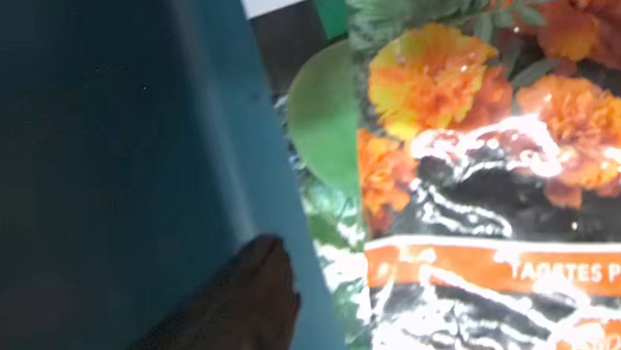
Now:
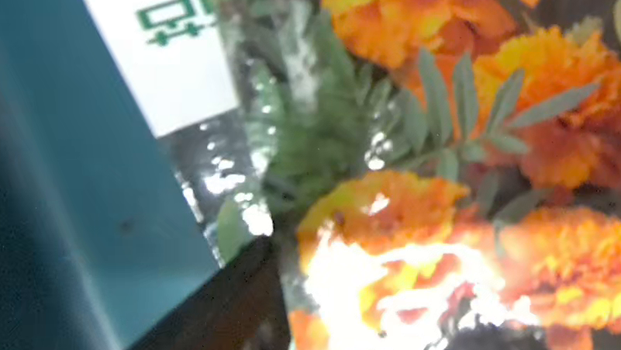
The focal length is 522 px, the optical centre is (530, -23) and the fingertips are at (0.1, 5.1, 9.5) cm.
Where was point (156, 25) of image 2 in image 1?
out of view
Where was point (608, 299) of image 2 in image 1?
[598, 165]
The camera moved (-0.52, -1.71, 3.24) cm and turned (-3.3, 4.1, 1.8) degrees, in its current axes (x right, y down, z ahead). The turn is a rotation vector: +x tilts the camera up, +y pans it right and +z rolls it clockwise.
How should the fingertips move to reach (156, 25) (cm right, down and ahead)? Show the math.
Same point in image 1: out of view, so can't triangulate
Estimated depth ≈ 8.4 cm
Right of the camera = (x - centre x) · depth / focal length = (156 - 530) · 8.4 / 522 = -6.0 cm
Down from the camera = (y - centre y) · depth / focal length = (25 - (-23)) · 8.4 / 522 = 0.8 cm
Offset = (right, down, depth) - fingertips = (-6.0, 0.8, 8.4) - (0.1, 5.1, 9.5) = (-6.1, -4.3, -1.1) cm
Between the fingers? no
